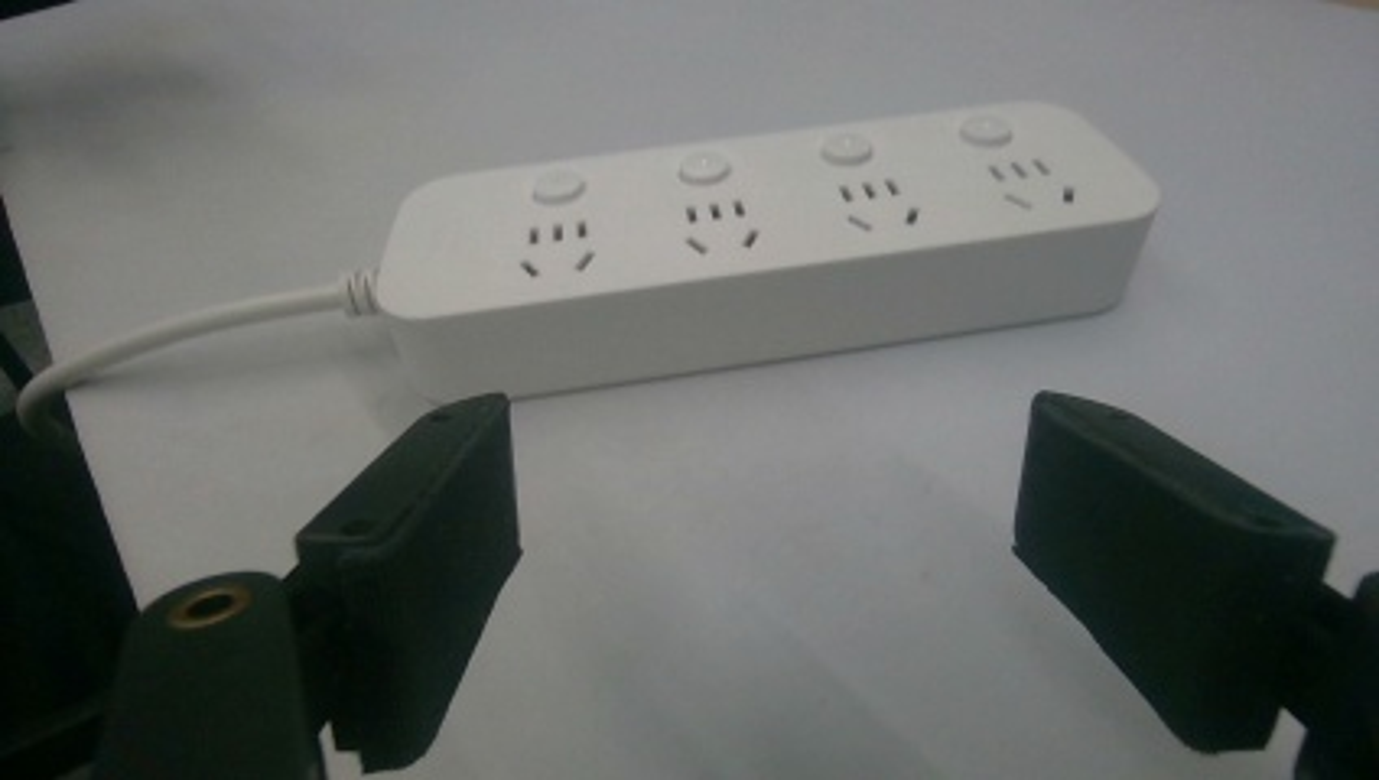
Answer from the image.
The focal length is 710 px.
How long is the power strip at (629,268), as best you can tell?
19.9 centimetres
